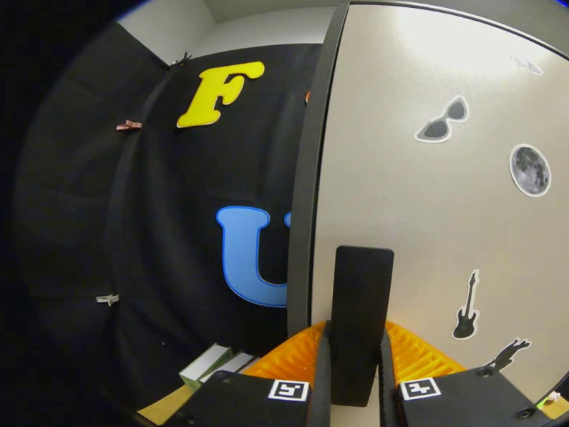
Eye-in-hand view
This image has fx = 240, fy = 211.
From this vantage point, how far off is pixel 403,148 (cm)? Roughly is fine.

13cm

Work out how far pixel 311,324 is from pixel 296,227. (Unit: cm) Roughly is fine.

8cm

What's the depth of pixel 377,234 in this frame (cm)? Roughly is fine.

13cm

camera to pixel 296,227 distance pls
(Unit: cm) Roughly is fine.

15cm

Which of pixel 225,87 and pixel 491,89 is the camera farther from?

pixel 225,87

